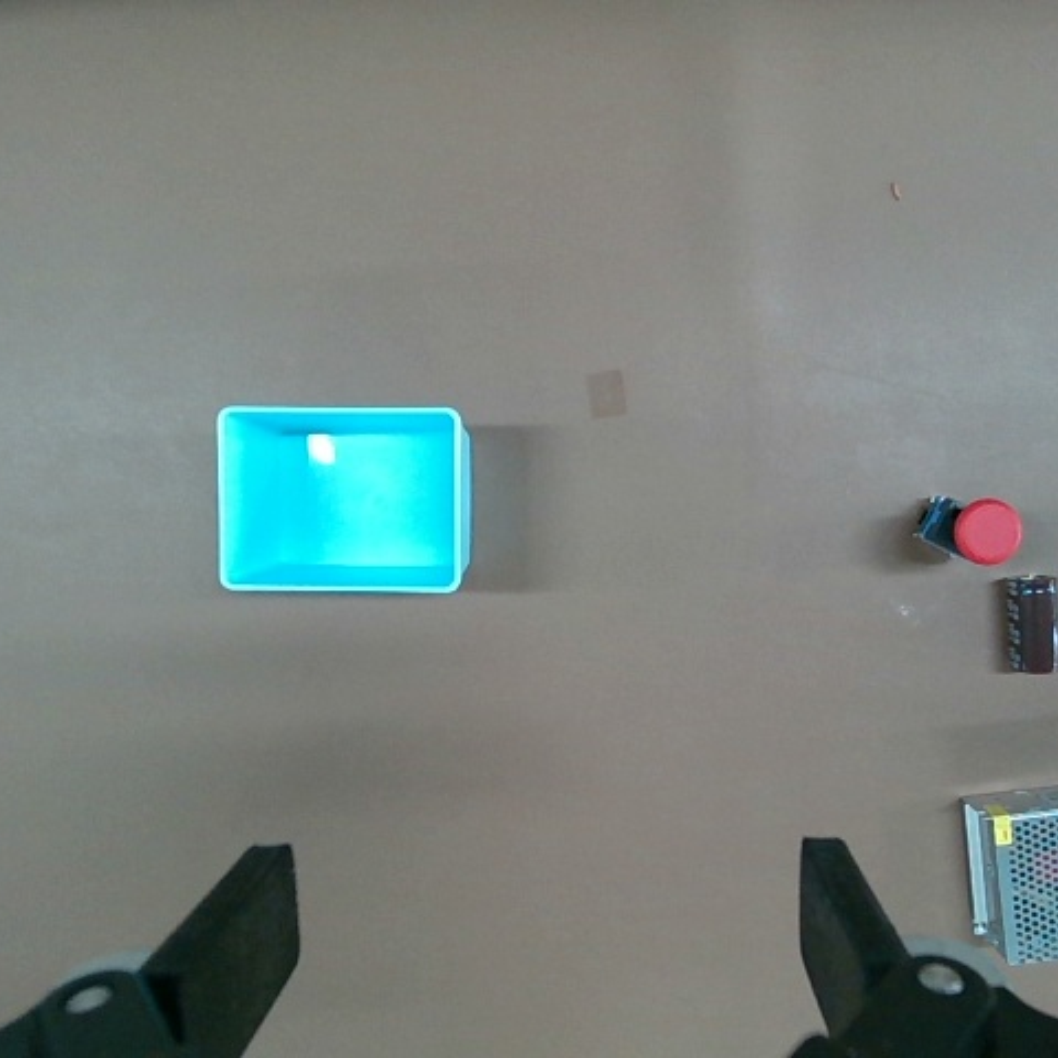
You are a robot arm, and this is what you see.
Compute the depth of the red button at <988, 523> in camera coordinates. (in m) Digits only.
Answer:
0.484
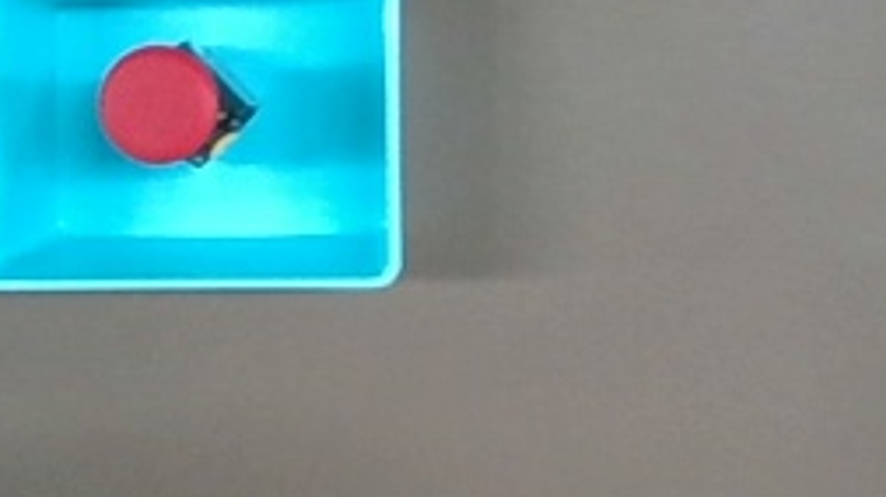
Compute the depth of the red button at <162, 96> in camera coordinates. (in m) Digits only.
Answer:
0.437
